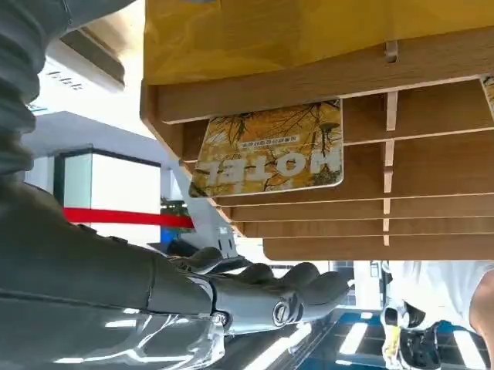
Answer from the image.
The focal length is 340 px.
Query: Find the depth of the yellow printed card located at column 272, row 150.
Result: 4.6 inches
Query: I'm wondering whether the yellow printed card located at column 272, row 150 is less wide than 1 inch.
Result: no
